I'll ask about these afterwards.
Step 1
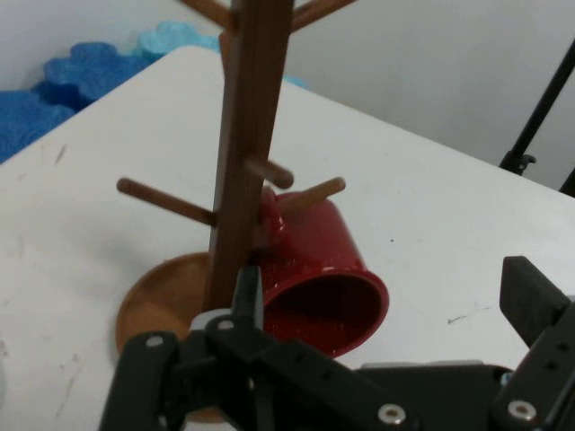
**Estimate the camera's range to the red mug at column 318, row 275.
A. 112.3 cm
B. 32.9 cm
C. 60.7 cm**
B

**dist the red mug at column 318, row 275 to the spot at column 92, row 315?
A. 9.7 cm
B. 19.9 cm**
B

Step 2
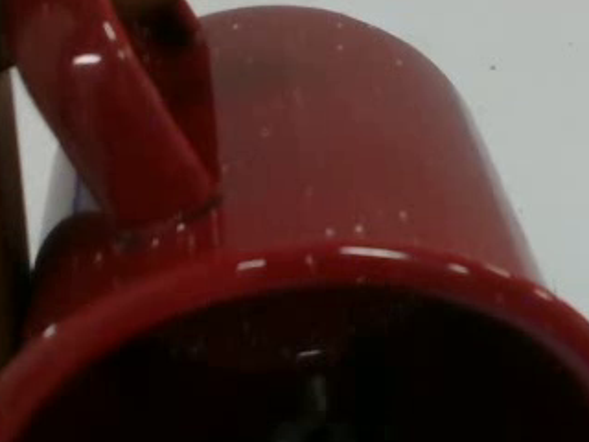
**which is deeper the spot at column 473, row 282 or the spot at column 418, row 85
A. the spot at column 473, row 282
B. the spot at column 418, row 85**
B

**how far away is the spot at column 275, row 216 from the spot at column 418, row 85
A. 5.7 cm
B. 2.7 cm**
A

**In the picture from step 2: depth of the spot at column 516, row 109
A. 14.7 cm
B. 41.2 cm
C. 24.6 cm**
B

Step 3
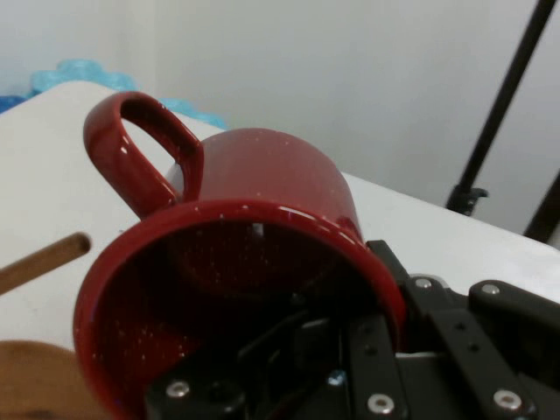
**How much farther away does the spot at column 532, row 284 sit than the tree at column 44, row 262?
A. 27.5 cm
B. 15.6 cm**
A

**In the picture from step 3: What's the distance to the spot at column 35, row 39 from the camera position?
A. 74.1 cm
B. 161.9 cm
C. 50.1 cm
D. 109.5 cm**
A

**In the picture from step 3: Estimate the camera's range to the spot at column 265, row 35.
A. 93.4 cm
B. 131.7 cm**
A

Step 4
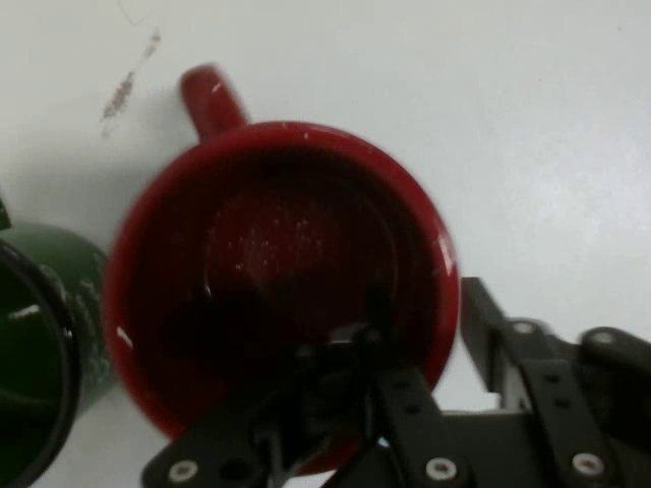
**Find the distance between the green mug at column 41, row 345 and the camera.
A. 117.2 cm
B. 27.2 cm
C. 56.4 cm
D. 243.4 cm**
B

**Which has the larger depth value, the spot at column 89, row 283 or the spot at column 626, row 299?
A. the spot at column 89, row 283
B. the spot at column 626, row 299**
B

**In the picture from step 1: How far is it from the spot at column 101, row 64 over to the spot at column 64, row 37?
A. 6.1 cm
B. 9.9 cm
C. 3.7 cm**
A

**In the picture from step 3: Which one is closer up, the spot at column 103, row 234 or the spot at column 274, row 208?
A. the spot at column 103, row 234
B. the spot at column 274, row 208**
B

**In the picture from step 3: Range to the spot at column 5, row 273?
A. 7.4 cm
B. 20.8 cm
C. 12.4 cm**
B

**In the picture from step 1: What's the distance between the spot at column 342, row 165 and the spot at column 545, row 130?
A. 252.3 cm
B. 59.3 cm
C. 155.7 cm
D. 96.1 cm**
B

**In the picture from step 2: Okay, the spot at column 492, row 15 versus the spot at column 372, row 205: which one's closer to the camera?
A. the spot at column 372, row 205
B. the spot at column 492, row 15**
A

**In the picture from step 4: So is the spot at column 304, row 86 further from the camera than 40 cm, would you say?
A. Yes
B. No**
B

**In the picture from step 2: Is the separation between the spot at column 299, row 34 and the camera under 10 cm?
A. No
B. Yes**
A

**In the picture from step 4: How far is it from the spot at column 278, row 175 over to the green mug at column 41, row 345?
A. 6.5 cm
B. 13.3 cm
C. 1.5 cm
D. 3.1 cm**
B

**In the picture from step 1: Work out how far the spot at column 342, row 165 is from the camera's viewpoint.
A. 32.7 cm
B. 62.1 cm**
B

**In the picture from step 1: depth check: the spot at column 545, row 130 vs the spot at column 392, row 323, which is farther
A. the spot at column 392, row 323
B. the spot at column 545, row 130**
B

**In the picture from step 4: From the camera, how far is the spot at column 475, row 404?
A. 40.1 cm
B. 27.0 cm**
B

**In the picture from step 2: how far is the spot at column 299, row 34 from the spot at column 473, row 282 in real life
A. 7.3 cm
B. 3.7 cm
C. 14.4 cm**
A

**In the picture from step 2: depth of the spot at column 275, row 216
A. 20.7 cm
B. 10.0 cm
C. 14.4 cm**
C

